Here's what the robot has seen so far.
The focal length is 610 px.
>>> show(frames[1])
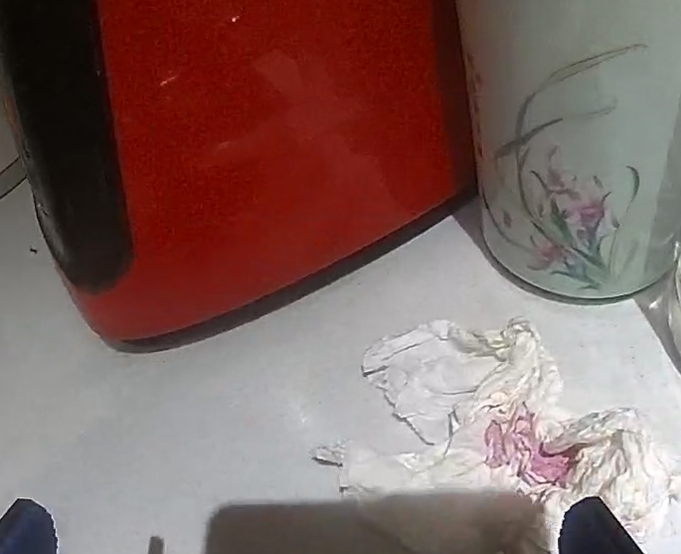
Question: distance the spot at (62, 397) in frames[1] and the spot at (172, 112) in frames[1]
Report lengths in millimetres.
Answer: 127mm

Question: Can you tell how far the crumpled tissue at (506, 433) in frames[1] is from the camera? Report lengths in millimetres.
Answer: 166mm

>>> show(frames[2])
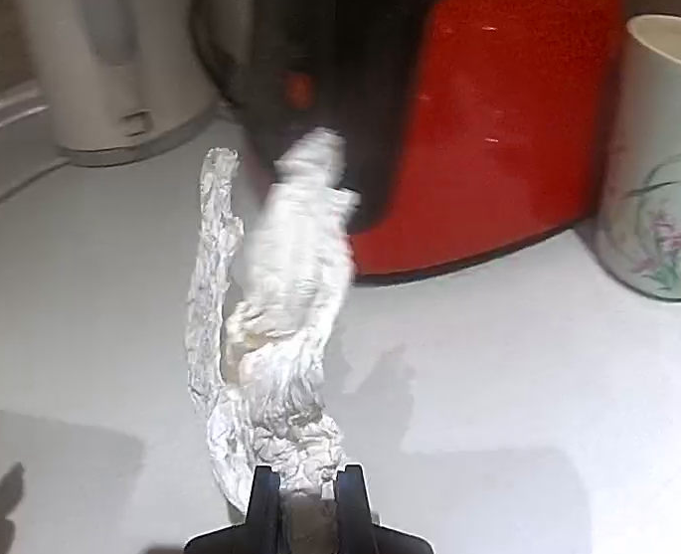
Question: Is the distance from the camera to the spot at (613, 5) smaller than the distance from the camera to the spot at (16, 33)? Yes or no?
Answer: yes

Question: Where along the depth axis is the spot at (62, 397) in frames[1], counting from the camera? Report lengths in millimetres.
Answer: 228mm

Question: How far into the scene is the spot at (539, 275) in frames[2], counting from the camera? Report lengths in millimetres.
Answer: 334mm

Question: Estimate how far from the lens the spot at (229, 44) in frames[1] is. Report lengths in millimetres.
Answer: 176mm

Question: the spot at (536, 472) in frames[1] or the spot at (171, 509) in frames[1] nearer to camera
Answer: the spot at (536, 472) in frames[1]

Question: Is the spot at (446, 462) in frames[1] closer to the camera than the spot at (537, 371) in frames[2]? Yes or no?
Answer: yes

